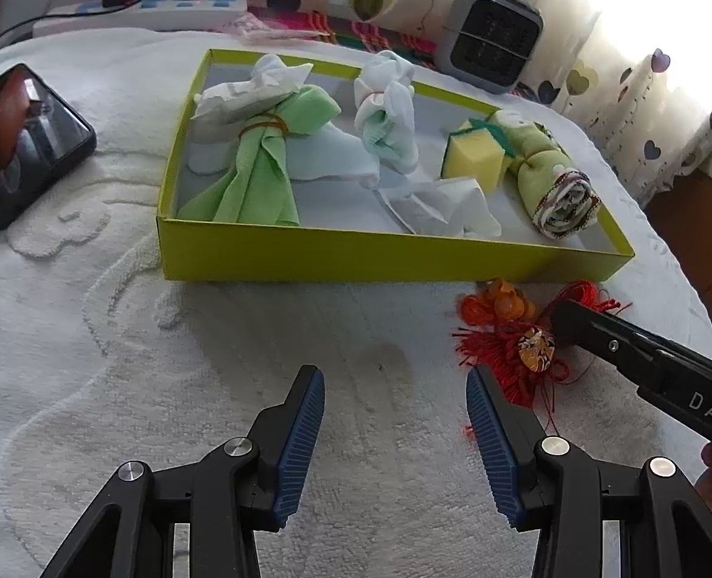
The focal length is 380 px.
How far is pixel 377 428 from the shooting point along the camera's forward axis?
0.134 m

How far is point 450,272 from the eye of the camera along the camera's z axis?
0.559 ft

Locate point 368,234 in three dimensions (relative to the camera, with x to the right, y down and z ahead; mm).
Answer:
(4, -20, 134)

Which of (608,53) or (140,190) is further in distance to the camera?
(608,53)

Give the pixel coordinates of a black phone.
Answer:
[16, 144]

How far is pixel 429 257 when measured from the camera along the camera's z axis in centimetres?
15.6

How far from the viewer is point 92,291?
0.126m

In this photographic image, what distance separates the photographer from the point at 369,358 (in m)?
0.150

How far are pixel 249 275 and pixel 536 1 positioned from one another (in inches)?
24.82

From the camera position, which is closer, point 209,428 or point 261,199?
point 209,428

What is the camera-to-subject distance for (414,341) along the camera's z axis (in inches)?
6.31

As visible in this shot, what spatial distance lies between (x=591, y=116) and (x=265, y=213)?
77.9cm

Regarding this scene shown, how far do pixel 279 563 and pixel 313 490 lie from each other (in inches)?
1.15

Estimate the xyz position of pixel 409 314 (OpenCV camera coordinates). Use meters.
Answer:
(0.024, 0.012, 0.167)

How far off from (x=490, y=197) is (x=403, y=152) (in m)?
0.074

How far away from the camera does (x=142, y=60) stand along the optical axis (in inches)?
8.54

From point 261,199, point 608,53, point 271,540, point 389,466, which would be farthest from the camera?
point 608,53

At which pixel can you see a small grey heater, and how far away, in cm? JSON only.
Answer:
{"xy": [492, 34], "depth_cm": 34.3}

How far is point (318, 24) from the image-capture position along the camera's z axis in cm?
39.2
